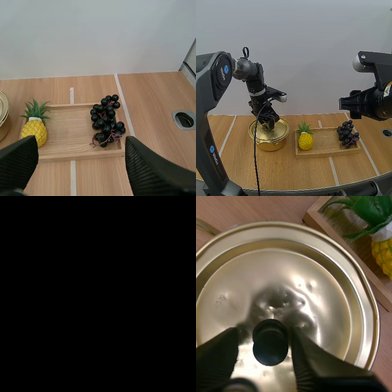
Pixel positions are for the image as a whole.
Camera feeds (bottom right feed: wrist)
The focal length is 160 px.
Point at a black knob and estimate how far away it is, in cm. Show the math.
Position in the image: (269, 343)
Edge pixels: (253, 342), (288, 342)
Apparent size = 288 - 253 = 35 px
Actual size: about 2.1 cm
Distance from the camera = focal length * actual size / apparent size = 160 * 2.1 / 35 = 9.6 cm
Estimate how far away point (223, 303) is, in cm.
12.7
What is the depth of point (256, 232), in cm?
11.6
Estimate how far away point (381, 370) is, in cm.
21.1
